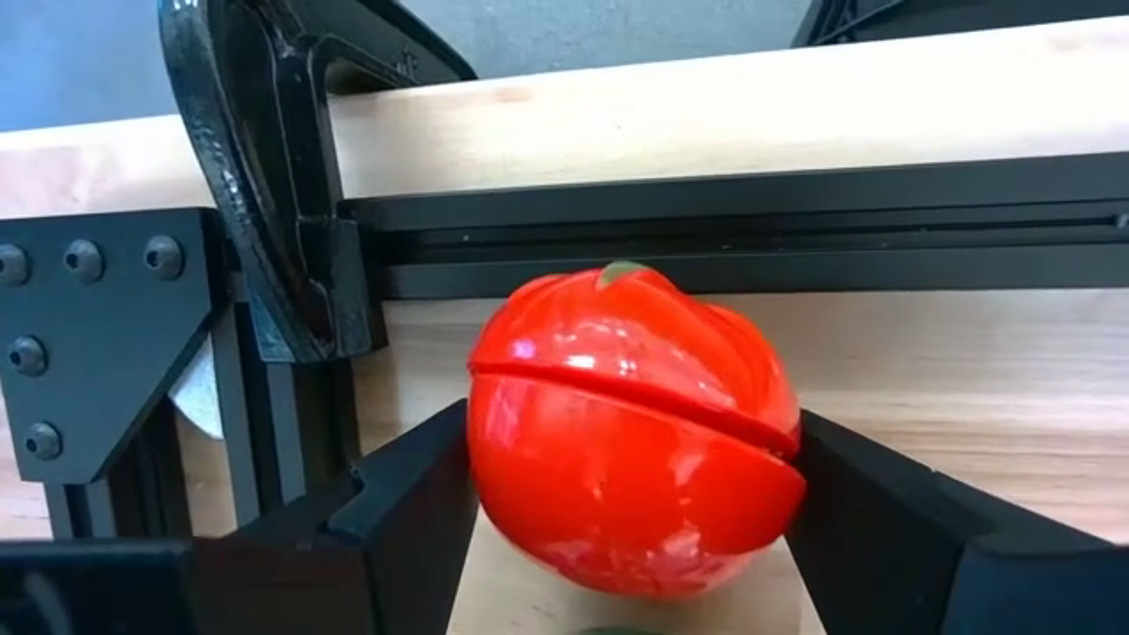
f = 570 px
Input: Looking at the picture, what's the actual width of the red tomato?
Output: about 4.8 centimetres
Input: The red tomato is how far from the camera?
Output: about 7.5 centimetres
